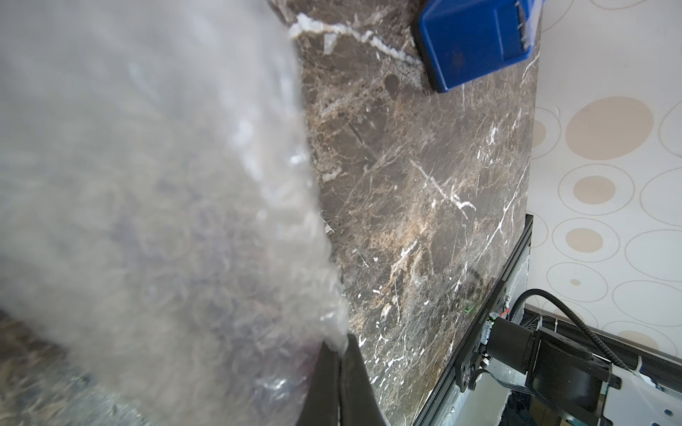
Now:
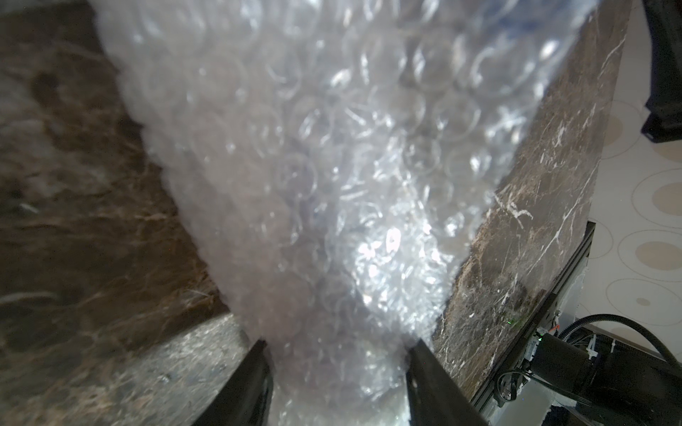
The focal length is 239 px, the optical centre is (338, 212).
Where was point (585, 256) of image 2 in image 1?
[527, 245]
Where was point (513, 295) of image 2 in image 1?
[465, 282]
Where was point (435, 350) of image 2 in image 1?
[391, 339]
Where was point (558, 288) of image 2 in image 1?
[506, 275]
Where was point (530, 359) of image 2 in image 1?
[485, 343]
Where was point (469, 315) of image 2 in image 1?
[424, 302]
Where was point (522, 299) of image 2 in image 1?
[474, 286]
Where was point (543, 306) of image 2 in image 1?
[494, 292]
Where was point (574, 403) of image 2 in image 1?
[524, 377]
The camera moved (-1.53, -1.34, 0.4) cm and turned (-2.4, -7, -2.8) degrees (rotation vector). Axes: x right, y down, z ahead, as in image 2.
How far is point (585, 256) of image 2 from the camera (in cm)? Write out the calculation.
Match in image 1: (527, 245)
Lens distortion: small
With the camera's turn undone = (527, 245) rotated by (2.4, 7, 2.8) degrees = (576, 249)
Parallax in x = 576 - 585 = -9 px, too small to triangulate
Depth by eye: about 51.1 cm
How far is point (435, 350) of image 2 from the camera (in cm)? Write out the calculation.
Match in image 1: (391, 339)
Lens distortion: small, but non-square pixels can throw off triangulation
Depth by eye: about 22.2 cm
